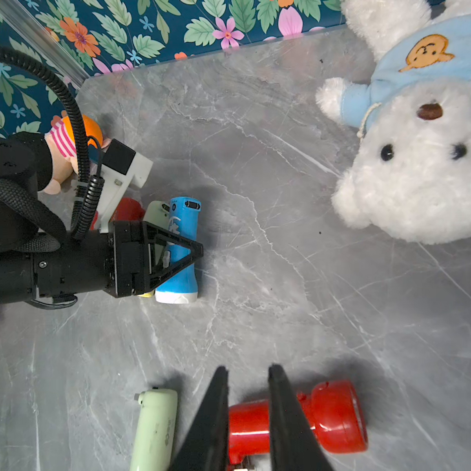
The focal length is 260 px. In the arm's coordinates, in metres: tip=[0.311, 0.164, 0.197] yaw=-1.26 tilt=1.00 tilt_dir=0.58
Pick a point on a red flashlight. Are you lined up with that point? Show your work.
Red flashlight: pixel (332, 411)
Spot straight below the gripper: (242, 380)
Offset right in the picture ≈ 0.012 m
Offset up in the picture ≈ -0.019 m
Picture right, in the arm's axes = (cos(yaw), sin(yaw)) = (cos(-1.26), sin(-1.26)) = (0.306, -0.952)
Picture up, in the arm's axes = (-sin(yaw), cos(yaw)) = (0.952, 0.306)
Move = offset right * picture right + offset up * picture up = 0.012 * (0.306, -0.952) + (-0.019) * (0.952, 0.306) = (-0.014, -0.017) m
Goal = tip + move = (0.311, 0.164) + (-0.014, -0.017) = (0.297, 0.147) m
Length of the move = sqrt((-0.014)^2 + (-0.017)^2) = 0.022 m
Lined up (within 0.02 m)? 0.022 >= 0.02, so no
